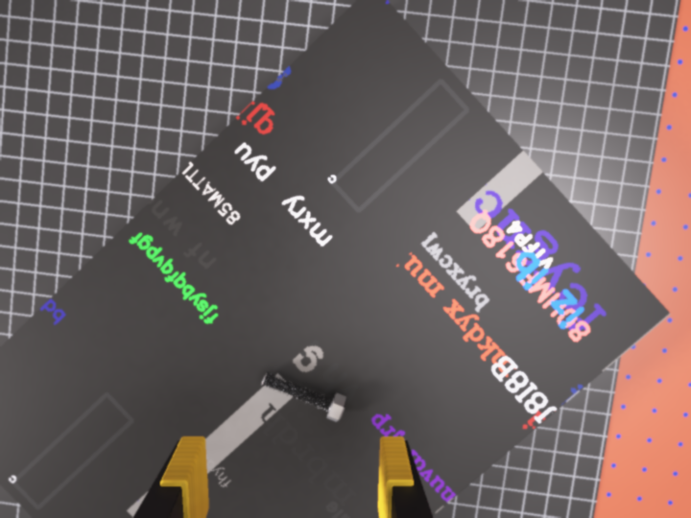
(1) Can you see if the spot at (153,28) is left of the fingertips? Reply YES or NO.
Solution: YES.
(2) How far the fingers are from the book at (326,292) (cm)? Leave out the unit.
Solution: 7.4
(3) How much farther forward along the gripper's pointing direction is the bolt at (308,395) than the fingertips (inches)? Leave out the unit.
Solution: 2.0
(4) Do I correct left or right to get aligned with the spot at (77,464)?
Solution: left
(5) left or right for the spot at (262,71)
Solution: left
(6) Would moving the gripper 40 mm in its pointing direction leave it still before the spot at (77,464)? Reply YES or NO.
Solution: YES.
